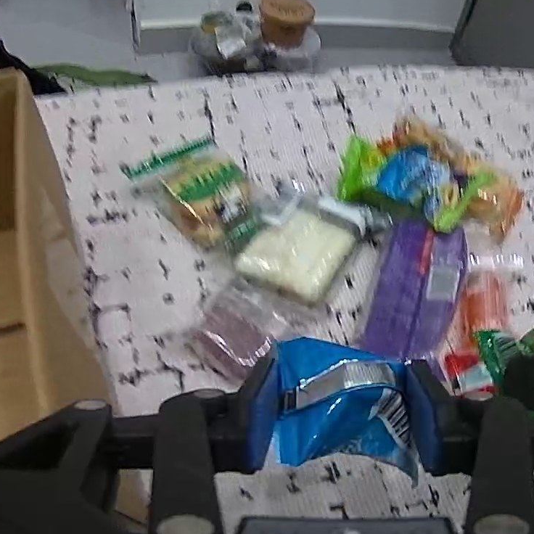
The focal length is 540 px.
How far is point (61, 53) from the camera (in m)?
1.20
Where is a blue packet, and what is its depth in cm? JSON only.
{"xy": [340, 395], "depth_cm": 13.4}
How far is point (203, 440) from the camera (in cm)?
8.2
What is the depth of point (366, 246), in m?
0.31
